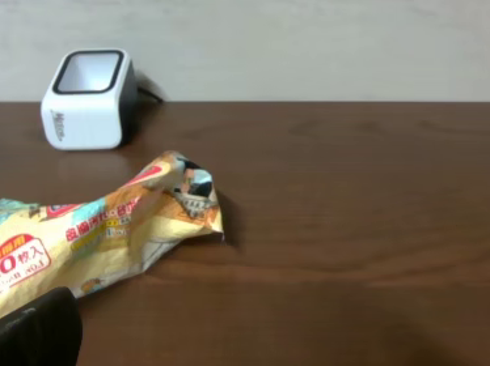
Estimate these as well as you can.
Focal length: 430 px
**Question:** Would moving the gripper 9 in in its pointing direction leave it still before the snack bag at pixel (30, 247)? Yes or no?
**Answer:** No

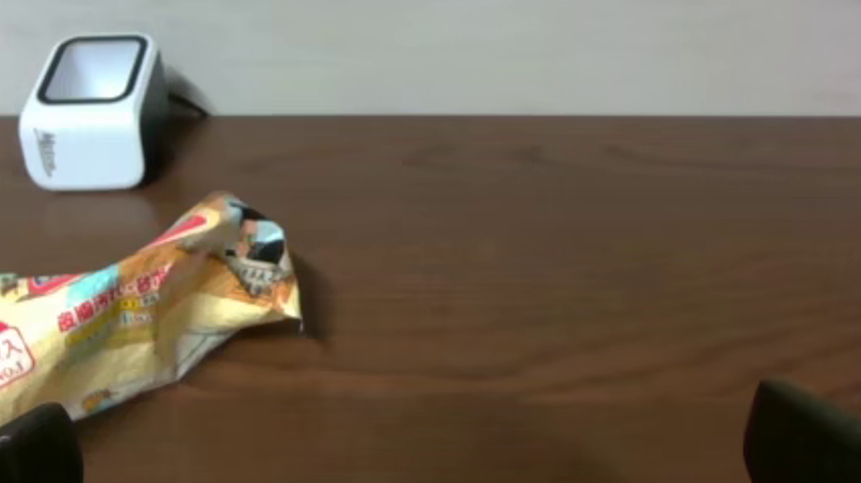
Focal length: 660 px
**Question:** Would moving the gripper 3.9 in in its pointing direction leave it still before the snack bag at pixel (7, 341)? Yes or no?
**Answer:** Yes

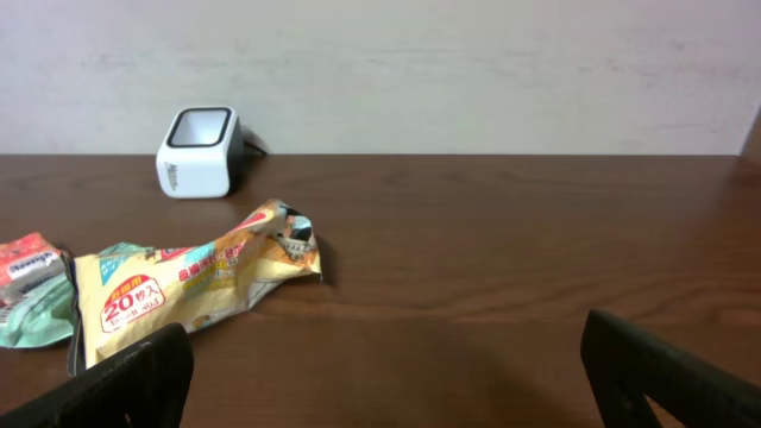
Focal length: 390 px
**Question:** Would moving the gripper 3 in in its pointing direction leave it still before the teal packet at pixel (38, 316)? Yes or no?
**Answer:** Yes

